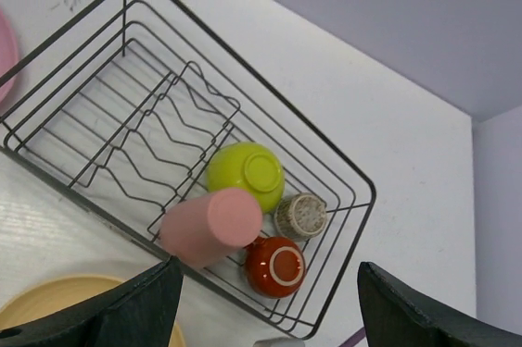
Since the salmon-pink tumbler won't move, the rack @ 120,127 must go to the right in the image to meet it.
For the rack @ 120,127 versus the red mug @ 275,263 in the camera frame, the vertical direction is up.
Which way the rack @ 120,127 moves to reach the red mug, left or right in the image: right.
